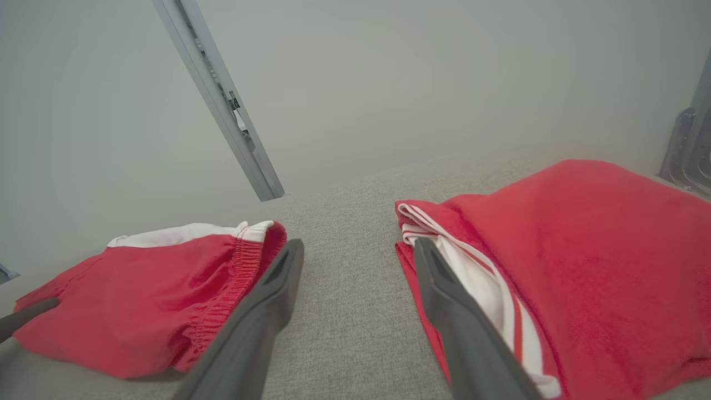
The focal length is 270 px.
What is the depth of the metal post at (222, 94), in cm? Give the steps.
Physical span ≈ 7.3 cm
Opposite edges: (206, 103), (236, 88)
Apparent span = √((236 − 206)² + (103 − 88)²) = 34 px
Depth = focal length × physical span / apparent span = 270 × 7.3 / 34 = 58.0 cm
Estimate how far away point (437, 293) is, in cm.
7.8
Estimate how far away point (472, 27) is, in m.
0.498
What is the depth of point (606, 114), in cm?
56.9
